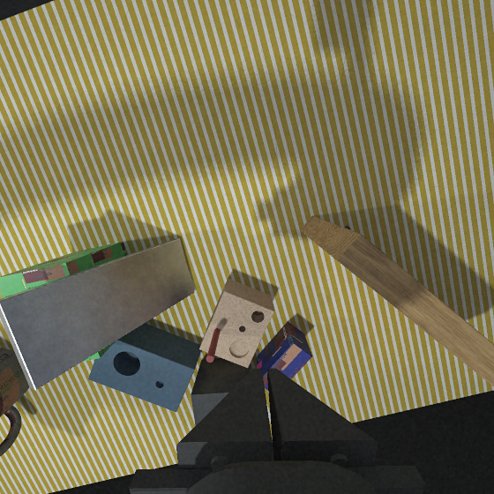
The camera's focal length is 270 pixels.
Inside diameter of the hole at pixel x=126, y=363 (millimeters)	27
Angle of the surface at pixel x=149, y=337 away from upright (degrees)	0
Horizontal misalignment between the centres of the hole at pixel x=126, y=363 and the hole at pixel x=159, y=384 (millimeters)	39
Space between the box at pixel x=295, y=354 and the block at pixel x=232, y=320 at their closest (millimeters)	15
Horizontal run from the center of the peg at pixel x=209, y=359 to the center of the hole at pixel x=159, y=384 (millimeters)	82
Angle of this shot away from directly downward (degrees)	11
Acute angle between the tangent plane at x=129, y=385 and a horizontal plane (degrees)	0
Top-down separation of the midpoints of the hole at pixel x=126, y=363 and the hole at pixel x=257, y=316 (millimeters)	138
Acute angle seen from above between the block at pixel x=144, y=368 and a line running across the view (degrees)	23
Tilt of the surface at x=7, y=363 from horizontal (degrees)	87
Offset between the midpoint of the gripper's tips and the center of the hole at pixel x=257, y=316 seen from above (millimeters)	30
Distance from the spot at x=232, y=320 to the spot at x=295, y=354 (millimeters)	68
